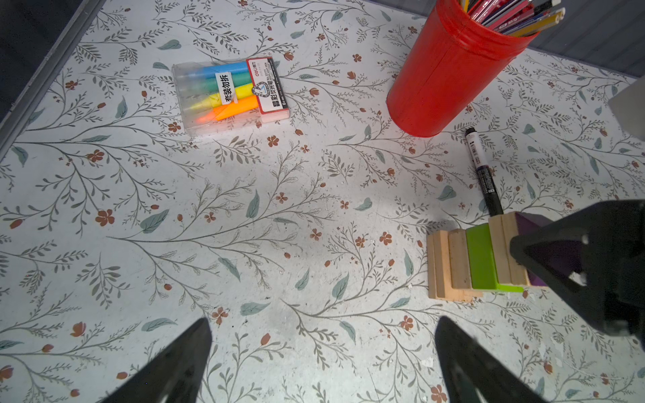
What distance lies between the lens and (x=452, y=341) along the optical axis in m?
0.083

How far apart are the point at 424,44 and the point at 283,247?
11.21 inches

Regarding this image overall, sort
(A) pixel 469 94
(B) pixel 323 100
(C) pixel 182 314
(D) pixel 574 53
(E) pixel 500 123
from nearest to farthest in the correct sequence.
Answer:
(C) pixel 182 314
(A) pixel 469 94
(B) pixel 323 100
(E) pixel 500 123
(D) pixel 574 53

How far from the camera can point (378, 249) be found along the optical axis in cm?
29.4

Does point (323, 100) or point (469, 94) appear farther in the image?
point (323, 100)

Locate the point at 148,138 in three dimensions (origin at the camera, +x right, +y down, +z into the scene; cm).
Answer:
(-22.3, -7.6, 29.0)

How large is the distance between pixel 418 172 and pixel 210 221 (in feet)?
0.964

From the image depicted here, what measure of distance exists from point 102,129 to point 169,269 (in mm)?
191

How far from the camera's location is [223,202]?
0.918ft

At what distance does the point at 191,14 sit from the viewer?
0.363 m

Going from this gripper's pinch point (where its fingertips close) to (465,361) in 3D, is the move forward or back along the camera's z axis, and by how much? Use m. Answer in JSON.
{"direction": "back", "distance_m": 0.019}

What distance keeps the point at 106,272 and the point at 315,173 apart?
0.254 meters

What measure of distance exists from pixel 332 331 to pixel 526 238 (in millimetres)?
202

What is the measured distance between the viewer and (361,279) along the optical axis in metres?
0.278

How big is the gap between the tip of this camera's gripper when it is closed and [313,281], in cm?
17.9

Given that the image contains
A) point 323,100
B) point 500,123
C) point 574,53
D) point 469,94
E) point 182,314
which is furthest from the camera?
point 574,53

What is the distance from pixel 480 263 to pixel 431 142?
0.650 ft

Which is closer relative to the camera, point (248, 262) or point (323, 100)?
point (248, 262)

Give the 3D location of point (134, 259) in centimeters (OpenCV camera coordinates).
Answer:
(-20.5, 5.9, 24.6)

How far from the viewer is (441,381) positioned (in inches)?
10.13

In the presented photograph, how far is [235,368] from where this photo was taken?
0.756 feet

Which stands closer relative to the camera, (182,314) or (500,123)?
(182,314)

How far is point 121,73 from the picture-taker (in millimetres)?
311

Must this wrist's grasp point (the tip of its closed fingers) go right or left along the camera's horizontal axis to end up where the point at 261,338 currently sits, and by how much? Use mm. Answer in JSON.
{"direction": "left", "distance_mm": 65}

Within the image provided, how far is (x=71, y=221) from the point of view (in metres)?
0.247

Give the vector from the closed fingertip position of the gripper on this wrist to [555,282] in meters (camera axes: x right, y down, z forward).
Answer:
(0.160, 0.001, 0.061)

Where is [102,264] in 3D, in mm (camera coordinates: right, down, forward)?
(-234, 62, 240)
